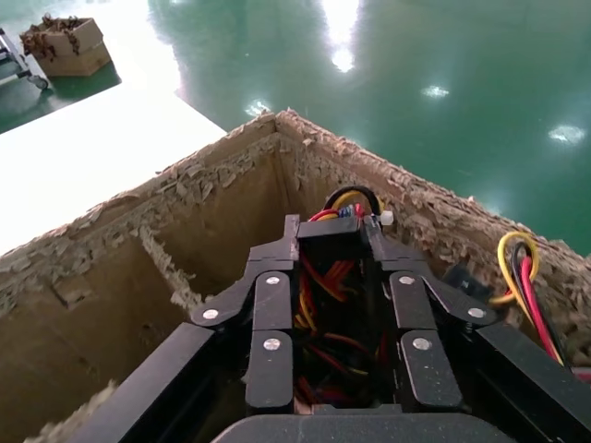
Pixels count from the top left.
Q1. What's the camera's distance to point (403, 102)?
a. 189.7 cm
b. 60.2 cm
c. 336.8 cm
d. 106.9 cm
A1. a

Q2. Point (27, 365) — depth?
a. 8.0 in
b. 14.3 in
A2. a

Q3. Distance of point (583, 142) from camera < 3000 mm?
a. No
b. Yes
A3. b

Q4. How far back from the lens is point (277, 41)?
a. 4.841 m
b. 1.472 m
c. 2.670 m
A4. c

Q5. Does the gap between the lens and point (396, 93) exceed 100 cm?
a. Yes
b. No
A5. a

